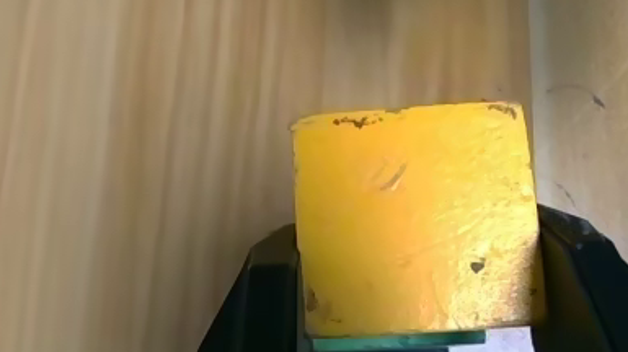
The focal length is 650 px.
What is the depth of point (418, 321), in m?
0.106
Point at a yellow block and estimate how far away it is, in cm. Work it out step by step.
Pixel: (416, 209)
Endpoints: (296, 229), (535, 211)
Size in pixels = sqrt((535 - 296)^2 + (229 - 211)^2) = 240 px
Actual size: about 4.1 cm
Distance from the camera = focal length * actual size / size in pixels = 650 * 4.1 / 240 = 11.1 cm
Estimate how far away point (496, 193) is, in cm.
11.0
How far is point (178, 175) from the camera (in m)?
0.244
